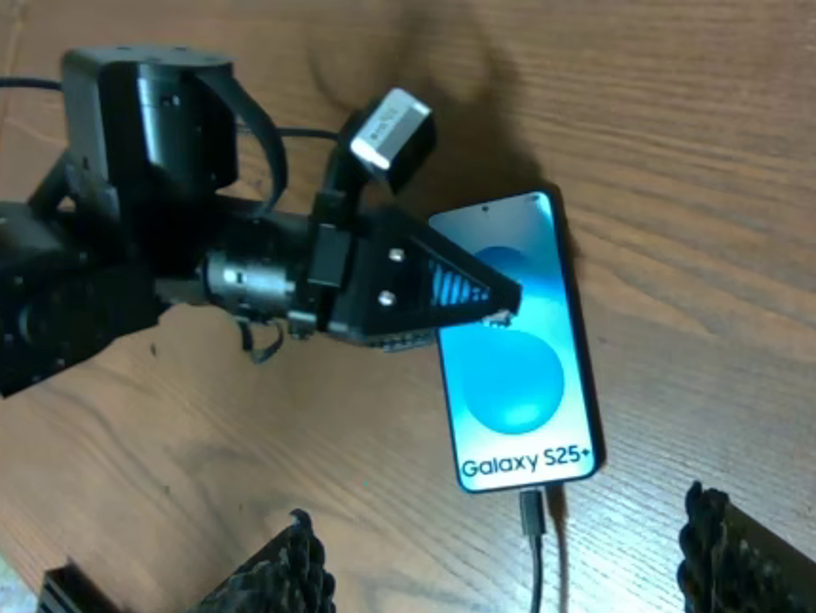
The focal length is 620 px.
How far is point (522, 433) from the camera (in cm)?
33.1
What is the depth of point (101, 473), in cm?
57.1
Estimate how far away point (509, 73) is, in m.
0.362
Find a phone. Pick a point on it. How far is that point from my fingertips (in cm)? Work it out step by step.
Where the fingertips would meet: at (482, 564), depth ≈ 9.5 cm
Phone: at (517, 369), depth ≈ 33.4 cm
Forward = object depth - fingertip depth = 33.4 - 9.5 = 23.9 cm
Right of the fingertips ≈ 1.8 cm
Down from the fingertips ≈ -1.8 cm
Distance = √(forward² + right² + down²) = √(23.9² + 1.8² + (-1.8)²) = 24.0 cm
